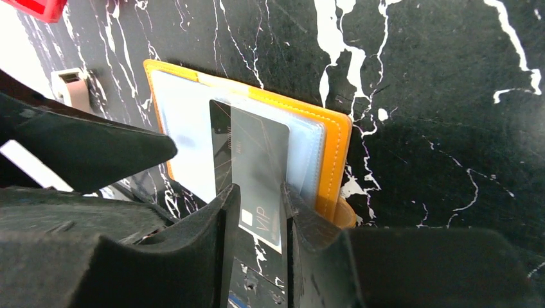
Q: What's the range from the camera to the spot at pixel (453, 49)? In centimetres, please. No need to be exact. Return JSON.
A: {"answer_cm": 8}
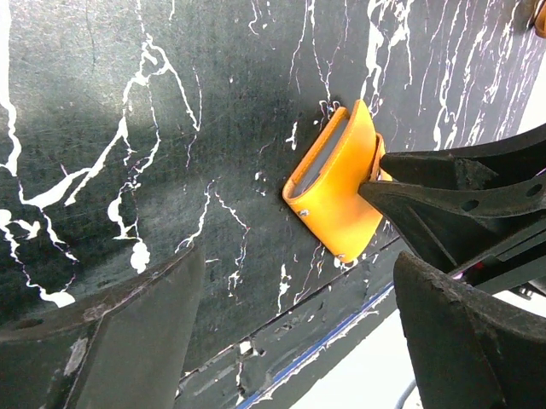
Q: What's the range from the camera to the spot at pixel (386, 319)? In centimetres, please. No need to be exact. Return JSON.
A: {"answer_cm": 45}
